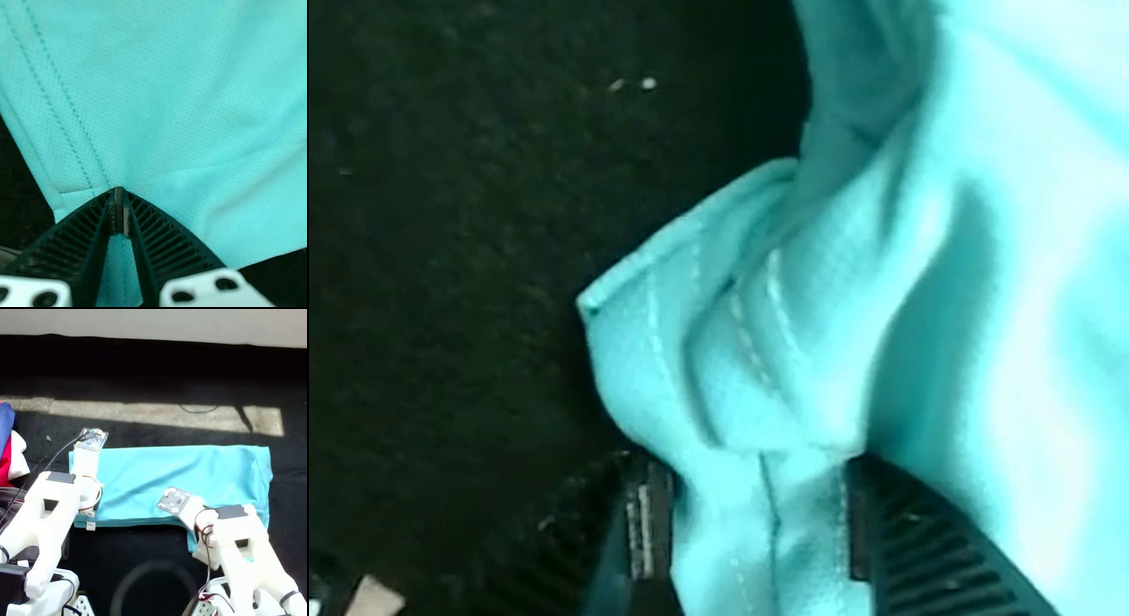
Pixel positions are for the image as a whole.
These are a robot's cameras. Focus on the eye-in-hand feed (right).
how far is it the surface at <1106, 158> to the surface at <610, 240>
6.0 cm
Which sits closer to the camera, the surface at <340, 556> or the surface at <350, 43>, in this frame?
the surface at <350, 43>
How far does the surface at <340, 556> sit from the surface at <614, 298>?
6.7 cm
Depth to the surface at <982, 126>, please.
9.6 cm
